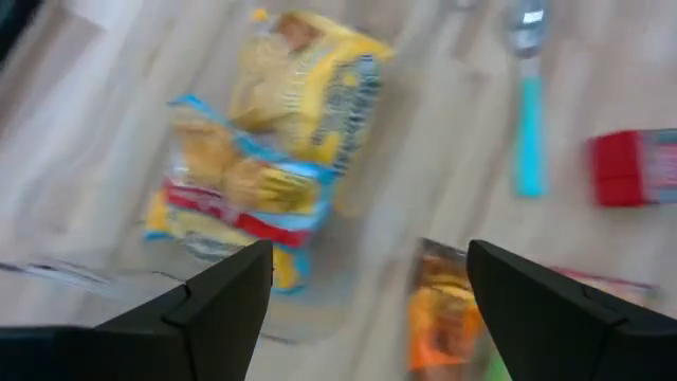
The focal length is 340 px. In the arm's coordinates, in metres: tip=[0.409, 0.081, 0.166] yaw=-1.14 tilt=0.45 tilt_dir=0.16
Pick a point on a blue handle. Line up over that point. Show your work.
Blue handle: pixel (530, 160)
Where the gripper would land: (327, 234)
Gap right in the picture ~ 0.180 m
Gap up in the picture ~ 0.065 m
Picture right, in the arm's axes = (cos(yaw), sin(yaw)) = (cos(-1.14), sin(-1.14)) = (0.418, -0.909)
Picture up, in the arm's axes = (-sin(yaw), cos(yaw)) = (0.909, 0.418)
Move = gap right * picture right + gap up * picture up = 0.180 * (0.418, -0.909) + 0.065 * (0.909, 0.418) = (0.134, -0.136) m
Target = tip + move = (0.409, 0.081) + (0.134, -0.136) = (0.543, -0.055) m
Distance to move = sqrt(0.134**2 + (-0.136)**2) = 0.191 m
Lined up before the move (within 0.02 m)? 0.191 >= 0.02, so no
